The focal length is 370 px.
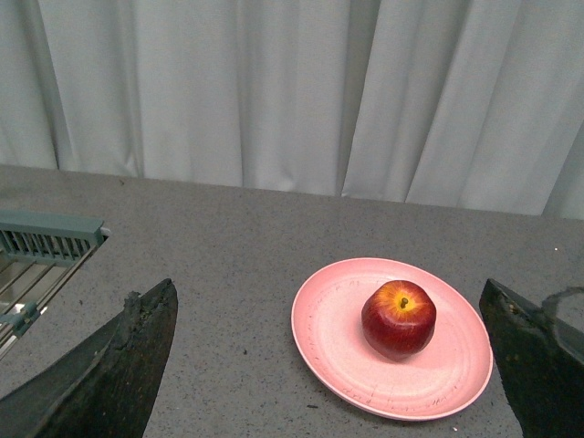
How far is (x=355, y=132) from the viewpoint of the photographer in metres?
0.645

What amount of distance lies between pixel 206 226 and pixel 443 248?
15.78 inches

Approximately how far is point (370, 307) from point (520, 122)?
464mm

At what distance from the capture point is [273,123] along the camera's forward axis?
26.65 inches

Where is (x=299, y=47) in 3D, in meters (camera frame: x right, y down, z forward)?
(0.014, -0.289, 0.592)

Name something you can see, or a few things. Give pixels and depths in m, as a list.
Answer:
- grey-green slatted rack (46,239): 0.621 m
- apple (400,319): 0.374 m

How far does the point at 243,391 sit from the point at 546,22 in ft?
2.175

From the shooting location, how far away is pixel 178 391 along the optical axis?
0.371 metres

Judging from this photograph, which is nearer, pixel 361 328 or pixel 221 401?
pixel 221 401

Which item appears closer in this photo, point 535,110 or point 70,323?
point 70,323

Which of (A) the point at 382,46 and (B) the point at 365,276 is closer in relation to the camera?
(B) the point at 365,276

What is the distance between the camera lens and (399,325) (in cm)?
37.1

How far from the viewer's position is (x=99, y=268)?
20.68 inches

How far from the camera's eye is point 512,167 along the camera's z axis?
2.177 feet

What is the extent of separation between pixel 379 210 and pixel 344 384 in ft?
1.275

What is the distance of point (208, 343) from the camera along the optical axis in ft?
1.386

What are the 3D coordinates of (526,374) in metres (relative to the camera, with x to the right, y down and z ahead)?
(0.054, 0.034, 0.082)

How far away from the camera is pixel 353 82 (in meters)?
0.626
